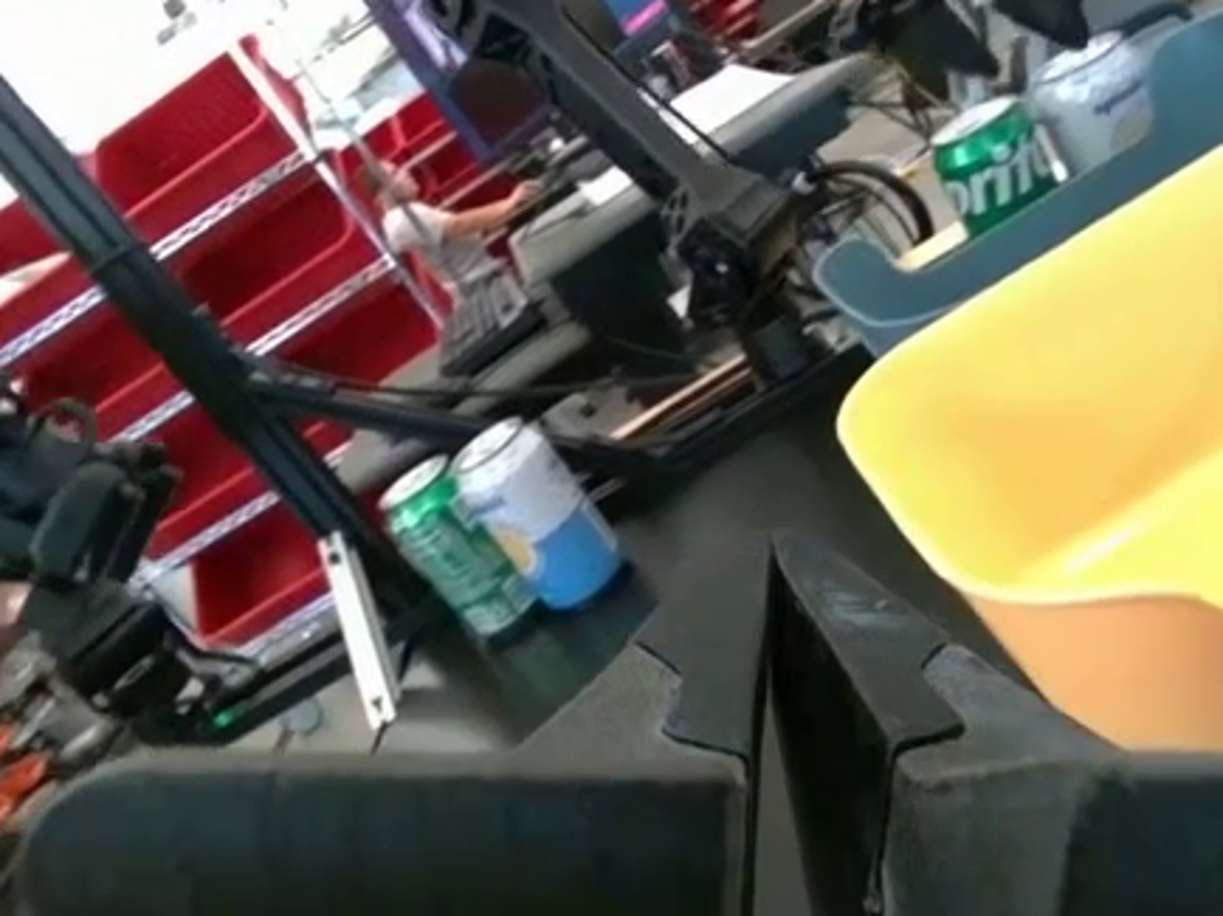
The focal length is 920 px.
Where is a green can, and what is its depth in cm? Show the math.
Location: (993, 167)
Endpoints: (944, 187), (1039, 139)
Size in the image = sqrt((1039 - 944)^2 + (187 - 139)^2) = 106 px
Real size ≈ 6.3 cm
Depth = focal length * real size / size in the image = 920 * 6.3 / 106 = 54.7 cm
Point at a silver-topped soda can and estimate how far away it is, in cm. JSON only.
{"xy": [1089, 85], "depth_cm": 53.6}
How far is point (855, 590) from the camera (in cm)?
8.6
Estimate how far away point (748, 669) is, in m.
0.071
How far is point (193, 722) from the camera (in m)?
0.757
